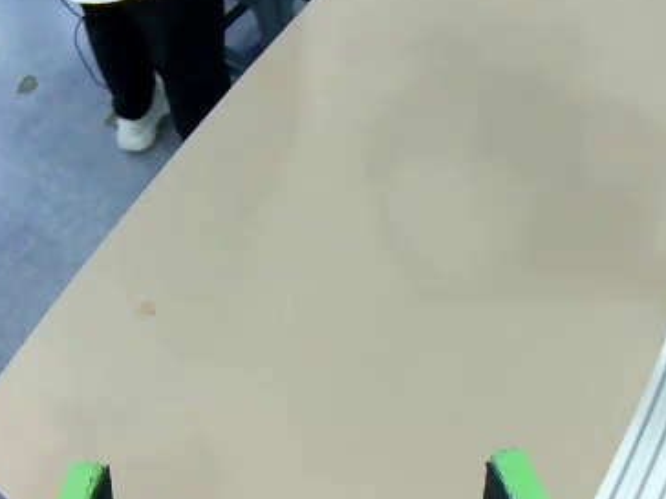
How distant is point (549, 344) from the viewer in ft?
2.134

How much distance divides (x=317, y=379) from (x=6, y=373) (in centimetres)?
35.1

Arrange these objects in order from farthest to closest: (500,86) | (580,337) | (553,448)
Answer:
(500,86)
(580,337)
(553,448)

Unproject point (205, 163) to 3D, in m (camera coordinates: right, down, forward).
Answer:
(-0.151, -0.104, 0.781)

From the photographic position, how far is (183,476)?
0.611 metres

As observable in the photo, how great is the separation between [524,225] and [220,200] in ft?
1.128

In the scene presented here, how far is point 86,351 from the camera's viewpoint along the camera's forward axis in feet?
2.226

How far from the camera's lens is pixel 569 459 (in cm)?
59.5

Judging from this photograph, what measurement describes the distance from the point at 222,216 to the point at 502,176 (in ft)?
1.059

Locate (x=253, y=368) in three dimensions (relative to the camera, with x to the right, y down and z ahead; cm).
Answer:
(-8.0, 12.0, 65.9)

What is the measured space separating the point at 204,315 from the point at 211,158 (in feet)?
0.668

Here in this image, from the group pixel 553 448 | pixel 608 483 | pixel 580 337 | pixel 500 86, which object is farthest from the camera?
pixel 500 86

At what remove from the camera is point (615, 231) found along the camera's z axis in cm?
70.5

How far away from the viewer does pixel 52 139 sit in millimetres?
1967

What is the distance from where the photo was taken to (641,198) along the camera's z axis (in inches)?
28.43

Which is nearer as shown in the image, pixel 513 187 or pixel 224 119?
pixel 513 187

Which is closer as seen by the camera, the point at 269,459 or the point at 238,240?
the point at 269,459

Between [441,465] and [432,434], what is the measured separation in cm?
3.2

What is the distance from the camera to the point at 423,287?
0.688 m

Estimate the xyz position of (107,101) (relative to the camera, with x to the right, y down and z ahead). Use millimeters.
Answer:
(-720, -484, 2017)

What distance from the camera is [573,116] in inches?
30.71

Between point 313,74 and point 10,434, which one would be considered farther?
point 313,74

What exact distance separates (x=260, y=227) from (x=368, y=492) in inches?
12.21
